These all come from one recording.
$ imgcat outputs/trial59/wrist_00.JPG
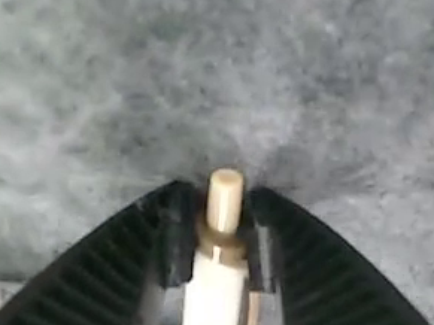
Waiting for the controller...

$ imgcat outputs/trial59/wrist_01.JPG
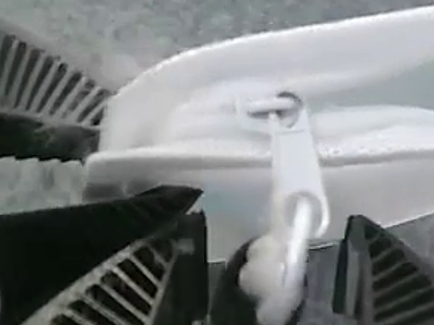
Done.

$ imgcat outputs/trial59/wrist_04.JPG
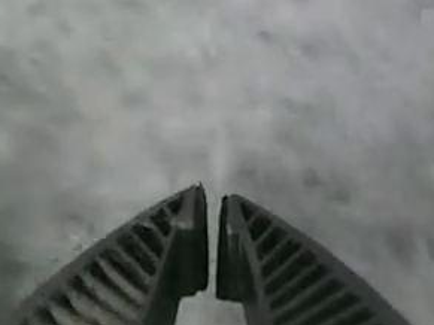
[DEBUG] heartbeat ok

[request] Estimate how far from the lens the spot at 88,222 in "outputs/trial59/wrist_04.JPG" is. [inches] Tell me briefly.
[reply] Around 6.7 inches.
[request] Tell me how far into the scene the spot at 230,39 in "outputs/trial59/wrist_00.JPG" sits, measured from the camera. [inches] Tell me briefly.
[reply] Roughly 4.0 inches from the viewpoint.
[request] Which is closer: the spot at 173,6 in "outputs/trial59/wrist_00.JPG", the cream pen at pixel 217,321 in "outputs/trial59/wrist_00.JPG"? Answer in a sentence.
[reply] The spot at 173,6 in "outputs/trial59/wrist_00.JPG" sits closer.
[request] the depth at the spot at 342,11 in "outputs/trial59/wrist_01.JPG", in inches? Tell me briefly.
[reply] 15.7 inches, roughly.
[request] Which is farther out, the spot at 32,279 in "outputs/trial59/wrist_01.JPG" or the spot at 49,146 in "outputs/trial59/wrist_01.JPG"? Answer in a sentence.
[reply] The farther one is the spot at 49,146 in "outputs/trial59/wrist_01.JPG".
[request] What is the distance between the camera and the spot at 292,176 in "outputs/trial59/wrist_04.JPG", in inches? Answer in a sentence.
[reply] The camera is 6.6 inches from the spot at 292,176 in "outputs/trial59/wrist_04.JPG".
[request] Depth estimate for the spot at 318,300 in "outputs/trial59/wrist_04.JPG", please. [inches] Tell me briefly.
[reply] 3.9 inches or so.
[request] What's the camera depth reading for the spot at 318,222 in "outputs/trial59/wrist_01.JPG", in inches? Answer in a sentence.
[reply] The spot at 318,222 in "outputs/trial59/wrist_01.JPG" sits about 5.1 inches away.
